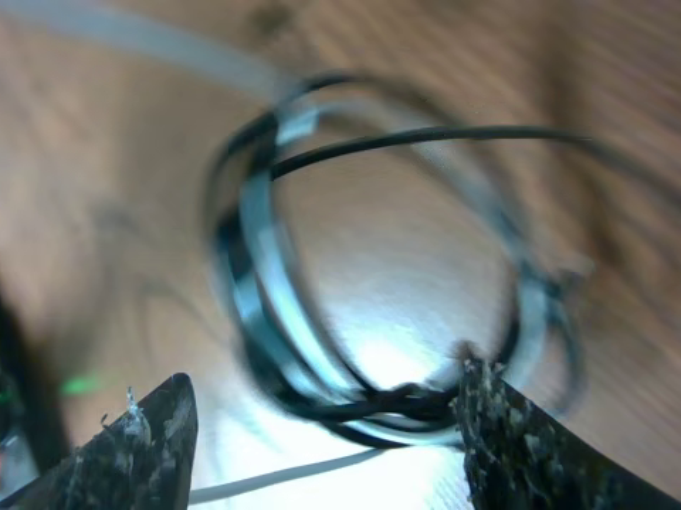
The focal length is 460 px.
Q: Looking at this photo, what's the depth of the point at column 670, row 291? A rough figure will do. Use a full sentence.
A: The distance from the camera to the point at column 670, row 291 is 20cm.
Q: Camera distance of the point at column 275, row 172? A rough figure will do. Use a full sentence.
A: Along the camera's viewing axis, the point at column 275, row 172 is 31cm out.
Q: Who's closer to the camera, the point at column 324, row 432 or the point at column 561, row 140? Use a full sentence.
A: Depth-wise, of the point at column 324, row 432 and the point at column 561, row 140, the nearer is the point at column 561, row 140.
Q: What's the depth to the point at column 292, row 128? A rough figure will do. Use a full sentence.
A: The point at column 292, row 128 lies at roughly 31cm from the camera.
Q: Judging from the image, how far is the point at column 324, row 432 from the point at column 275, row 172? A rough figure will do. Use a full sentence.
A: The distance from the point at column 324, row 432 to the point at column 275, row 172 is 17cm.
